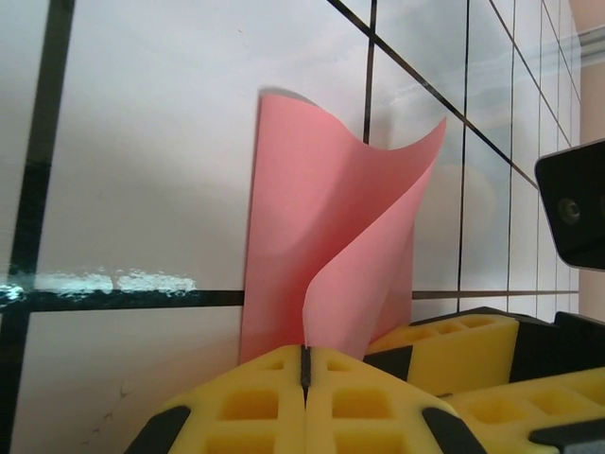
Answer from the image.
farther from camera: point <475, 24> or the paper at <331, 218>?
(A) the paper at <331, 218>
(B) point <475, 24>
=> B
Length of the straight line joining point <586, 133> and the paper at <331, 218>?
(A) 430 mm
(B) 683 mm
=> B
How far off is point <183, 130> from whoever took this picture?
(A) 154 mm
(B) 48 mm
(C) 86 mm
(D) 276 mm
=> C
